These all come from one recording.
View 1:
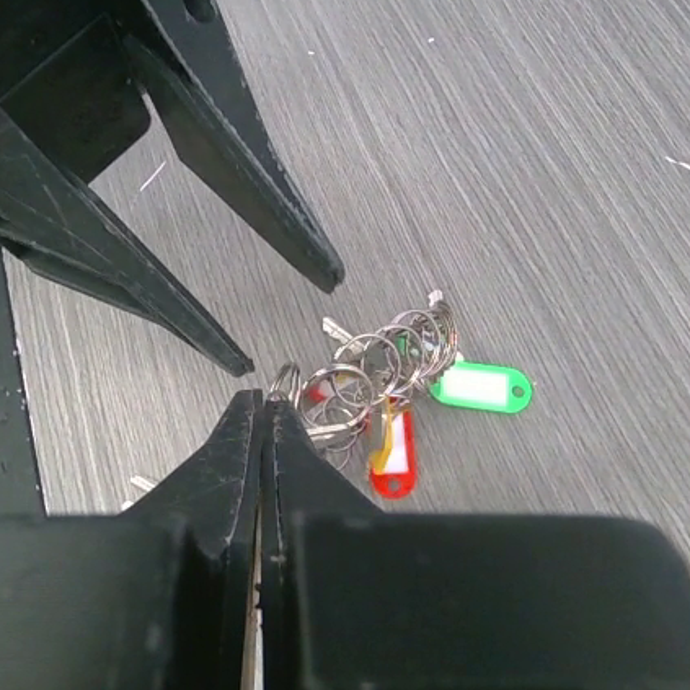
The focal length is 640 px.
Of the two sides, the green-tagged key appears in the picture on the right.
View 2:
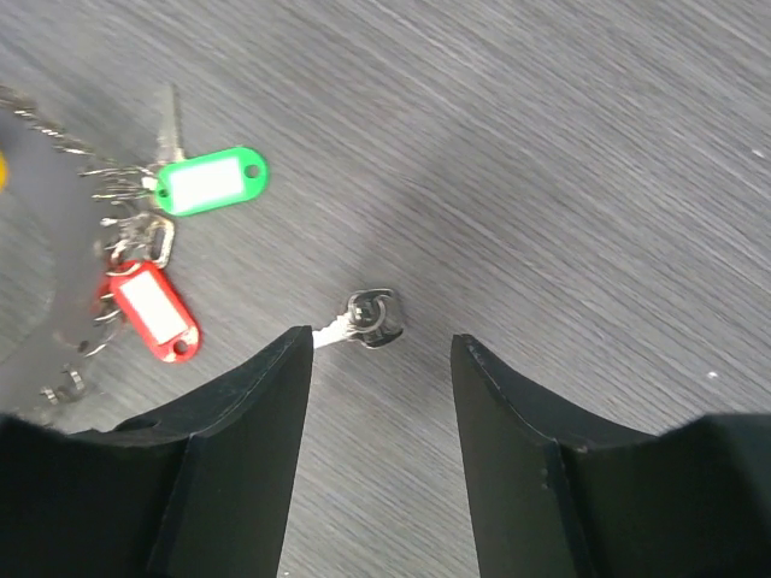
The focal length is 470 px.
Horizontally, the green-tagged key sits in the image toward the left.
